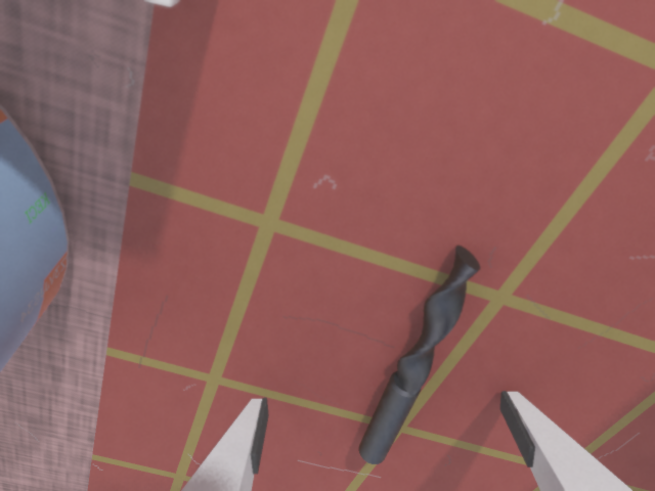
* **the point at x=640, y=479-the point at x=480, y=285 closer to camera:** The point at x=480, y=285.
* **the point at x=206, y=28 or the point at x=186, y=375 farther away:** The point at x=186, y=375.
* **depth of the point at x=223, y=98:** 0.090 meters.
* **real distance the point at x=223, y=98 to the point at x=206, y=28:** 0.012 meters.
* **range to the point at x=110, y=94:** 0.091 meters.
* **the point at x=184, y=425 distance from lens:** 0.151 meters.
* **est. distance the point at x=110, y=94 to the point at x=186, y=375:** 0.078 meters.
